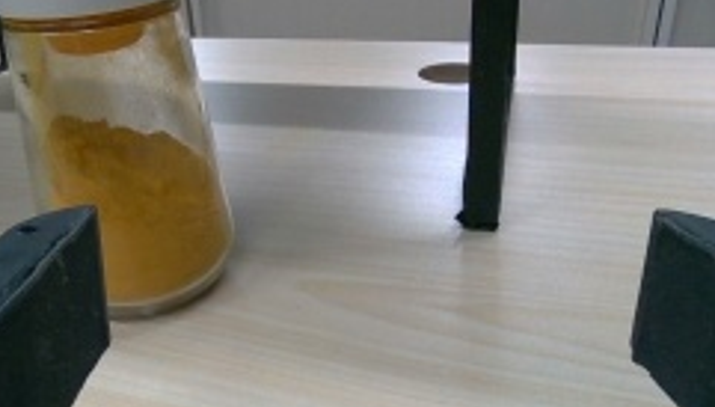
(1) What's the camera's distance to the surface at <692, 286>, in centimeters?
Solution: 9.0 cm.
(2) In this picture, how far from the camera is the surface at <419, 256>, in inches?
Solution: 11.9 in.
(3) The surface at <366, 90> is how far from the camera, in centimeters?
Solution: 51.8 cm.
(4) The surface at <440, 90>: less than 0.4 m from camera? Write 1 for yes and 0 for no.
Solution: 0
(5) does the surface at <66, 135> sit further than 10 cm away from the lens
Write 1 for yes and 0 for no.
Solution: 1
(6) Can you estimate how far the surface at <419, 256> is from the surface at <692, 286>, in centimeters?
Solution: 21.2 cm.
